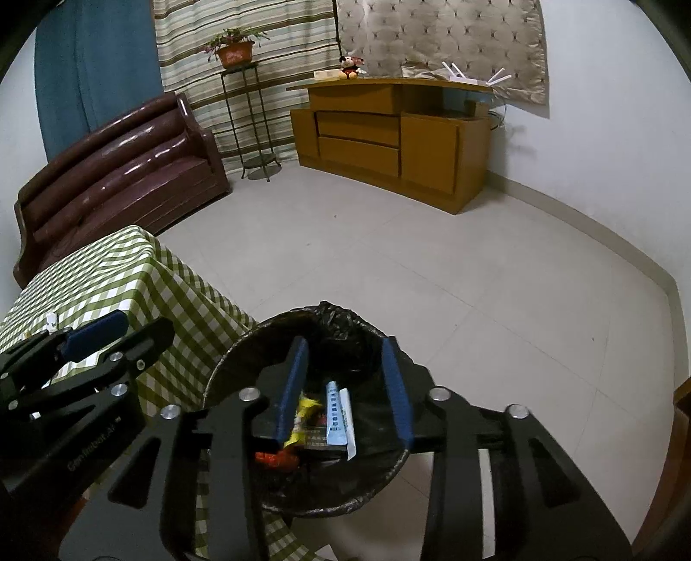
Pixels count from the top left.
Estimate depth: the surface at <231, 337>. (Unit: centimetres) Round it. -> 34
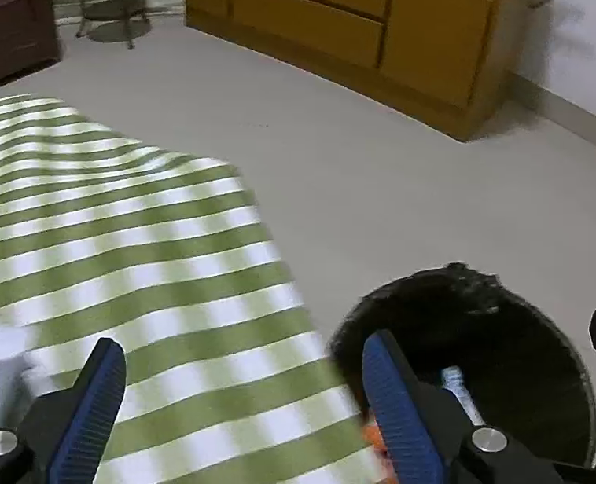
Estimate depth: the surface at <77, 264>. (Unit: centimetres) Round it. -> 20
